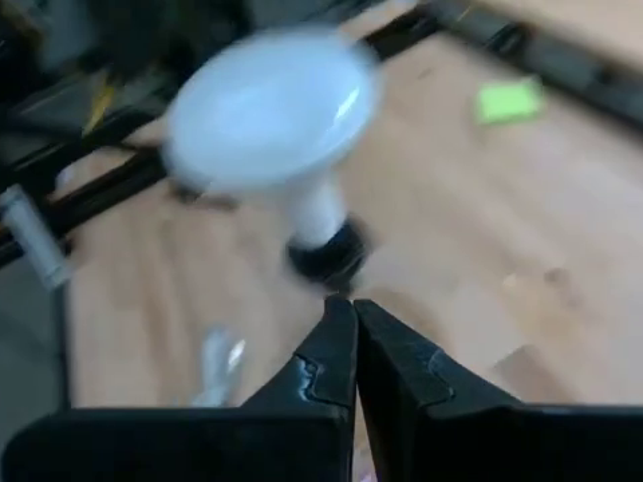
The bulb at 273,114 and the point at 486,358 sit about 11.5 inches from each other.
Measured from the camera, the closer of the black socket at 327,255 and the bulb at 273,114 is the bulb.
The camera is separated from the point at 486,358 by 15.9 inches.
The actual distance between the point at 363,281 and the black socket at 327,255 is close to 2.8 inches.
